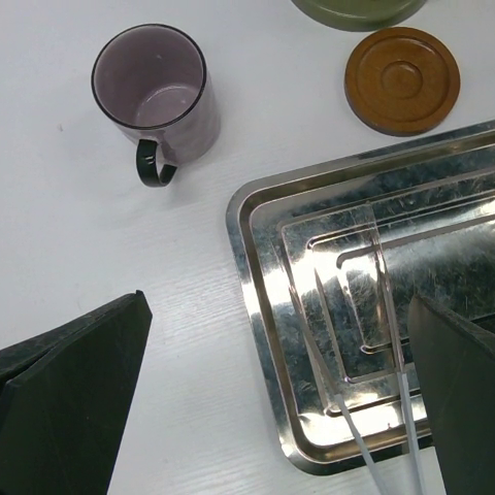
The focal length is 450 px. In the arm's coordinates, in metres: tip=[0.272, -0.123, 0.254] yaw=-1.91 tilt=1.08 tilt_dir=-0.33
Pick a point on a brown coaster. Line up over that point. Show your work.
Brown coaster: pixel (401, 71)
Going straight down, the gripper lands at: (292, 324)
Offset right in the picture ≈ 0.102 m
Offset up in the picture ≈ 0.240 m
Picture right, in the arm's axes = (cos(yaw), sin(yaw)) = (cos(-1.91), sin(-1.91)) = (-0.333, -0.943)
Picture up, in the arm's axes = (-sin(yaw), cos(yaw)) = (0.943, -0.333)
Move = offset right · picture right + offset up · picture up = 0.102 · (-0.333, -0.943) + 0.240 · (0.943, -0.333) = (0.192, -0.176) m
Target = tip + move = (0.272, -0.123) + (0.192, -0.176) = (0.464, -0.299) m
Length of the move = √(0.192² + (-0.176)²) = 0.260 m
Lined up already (within 0.02 m)? 0.260 ≥ 0.02, so no
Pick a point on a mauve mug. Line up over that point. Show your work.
Mauve mug: pixel (150, 77)
Going straight down, the gripper lands at: (292, 324)
Offset right in the picture ≈ -0.128 m
Offset up in the picture ≈ 0.213 m
Picture right, in the arm's axes = (cos(yaw), sin(yaw)) = (cos(-1.91), sin(-1.91)) = (-0.333, -0.943)
Picture up, in the arm's axes = (-sin(yaw), cos(yaw)) = (0.943, -0.333)
Move = offset right · picture right + offset up · picture up = -0.128 · (-0.333, -0.943) + 0.213 · (0.943, -0.333) = (0.243, 0.050) m
Target = tip + move = (0.272, -0.123) + (0.243, 0.050) = (0.515, -0.073) m
Length of the move = √(0.243² + 0.050²) = 0.248 m
Lined up already (within 0.02 m)? 0.248 ≥ 0.02, so no
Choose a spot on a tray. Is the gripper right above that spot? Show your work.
Tray: pixel (486, 198)
Going straight down, the gripper lands at: (292, 324)
Offset right in the picture ≈ 0.177 m
Offset up in the picture ≈ 0.115 m
Picture right, in the arm's axes = (cos(yaw), sin(yaw)) = (cos(-1.91), sin(-1.91)) = (-0.333, -0.943)
Picture up, in the arm's axes = (-sin(yaw), cos(yaw)) = (0.943, -0.333)
Move = offset right · picture right + offset up · picture up = 0.177 · (-0.333, -0.943) + 0.115 · (0.943, -0.333) = (0.050, -0.205) m
Target = tip + move = (0.272, -0.123) + (0.050, -0.205) = (0.322, -0.328) m
Length of the move = √(0.050² + (-0.205)²) = 0.211 m
Lined up (within 0.02 m)? 0.211 ≥ 0.02, so no
